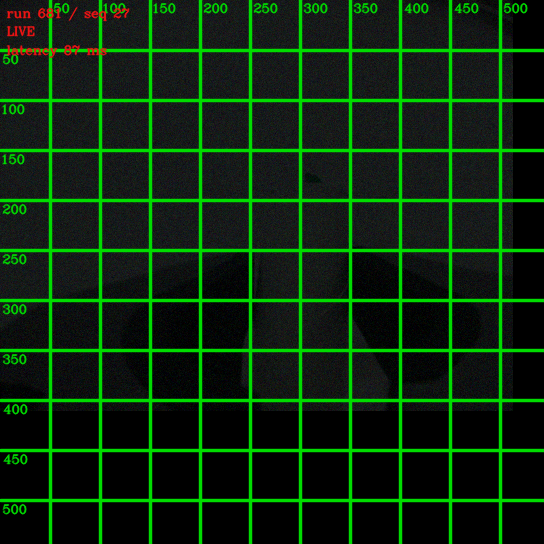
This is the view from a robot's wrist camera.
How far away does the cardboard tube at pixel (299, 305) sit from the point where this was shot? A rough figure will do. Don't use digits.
Eleven centimetres.

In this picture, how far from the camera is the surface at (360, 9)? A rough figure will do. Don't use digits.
Sixty-six centimetres.

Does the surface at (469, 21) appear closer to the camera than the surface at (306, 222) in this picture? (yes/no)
No.

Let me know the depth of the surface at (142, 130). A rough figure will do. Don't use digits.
Fifty-four centimetres.

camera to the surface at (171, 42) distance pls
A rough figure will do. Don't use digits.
Sixty centimetres.

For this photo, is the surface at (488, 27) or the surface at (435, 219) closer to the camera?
The surface at (435, 219).

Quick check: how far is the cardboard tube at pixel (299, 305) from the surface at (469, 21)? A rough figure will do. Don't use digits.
One hundred eighty-six centimetres.

